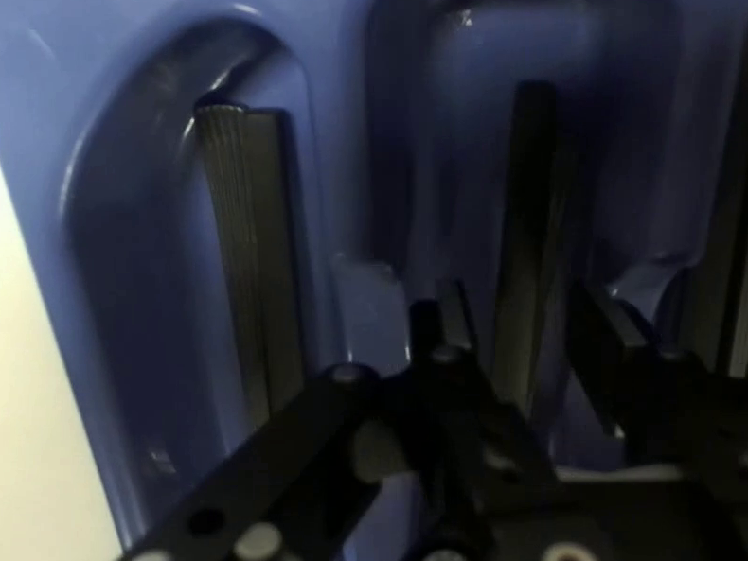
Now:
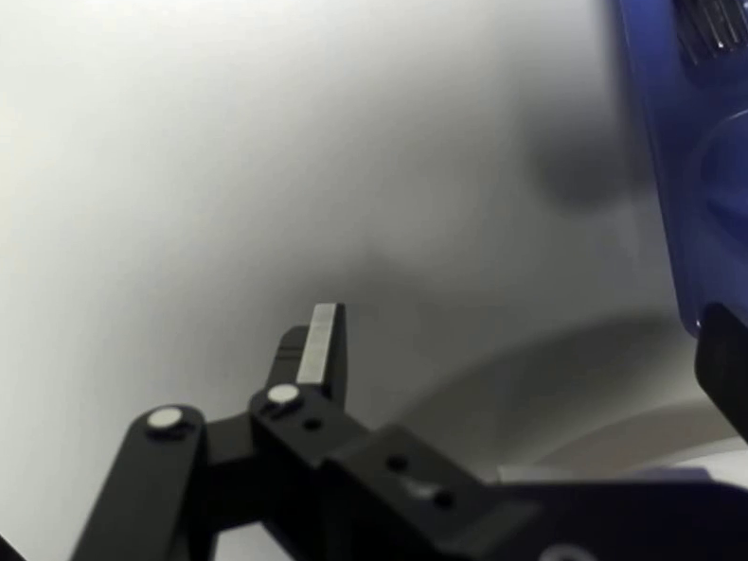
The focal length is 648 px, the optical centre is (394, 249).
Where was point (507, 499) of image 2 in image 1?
on the gripper
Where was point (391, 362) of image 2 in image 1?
out of view
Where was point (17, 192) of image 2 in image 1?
out of view
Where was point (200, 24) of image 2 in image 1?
out of view
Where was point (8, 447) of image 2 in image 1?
out of view
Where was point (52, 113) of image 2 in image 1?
out of view
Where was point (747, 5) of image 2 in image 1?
out of view
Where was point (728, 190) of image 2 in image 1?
out of view
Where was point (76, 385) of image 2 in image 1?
out of view
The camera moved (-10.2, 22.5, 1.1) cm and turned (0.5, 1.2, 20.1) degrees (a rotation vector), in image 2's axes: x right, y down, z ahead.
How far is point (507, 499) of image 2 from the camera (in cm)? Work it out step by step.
Match in image 1: it moves with the camera, so can't triangulate
Depth by eye ≈ 8.2 cm
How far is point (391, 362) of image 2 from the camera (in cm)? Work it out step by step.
Match in image 1: out of view, so can't triangulate
Depth by eye ≈ 29.0 cm
